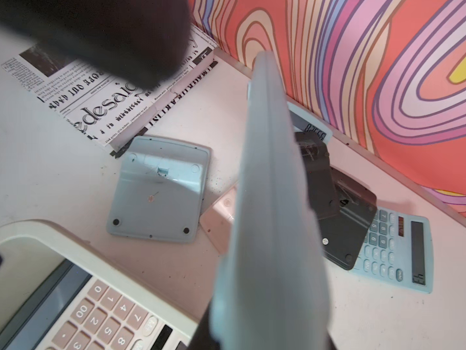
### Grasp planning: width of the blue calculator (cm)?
about 11.5 cm

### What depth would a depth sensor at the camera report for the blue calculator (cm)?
about 36.9 cm

